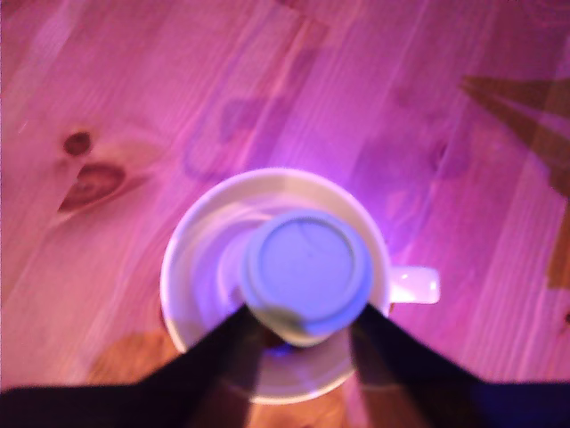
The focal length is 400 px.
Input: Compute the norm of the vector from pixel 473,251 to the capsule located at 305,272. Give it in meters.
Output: About 0.168 metres
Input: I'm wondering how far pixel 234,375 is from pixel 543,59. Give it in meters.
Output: About 0.273 metres
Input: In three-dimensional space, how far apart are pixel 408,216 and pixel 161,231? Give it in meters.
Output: About 0.140 metres
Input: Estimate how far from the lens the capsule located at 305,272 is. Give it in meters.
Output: About 0.096 metres
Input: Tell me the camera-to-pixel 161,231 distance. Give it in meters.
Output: About 0.223 metres
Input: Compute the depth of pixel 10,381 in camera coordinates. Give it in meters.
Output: About 0.206 metres
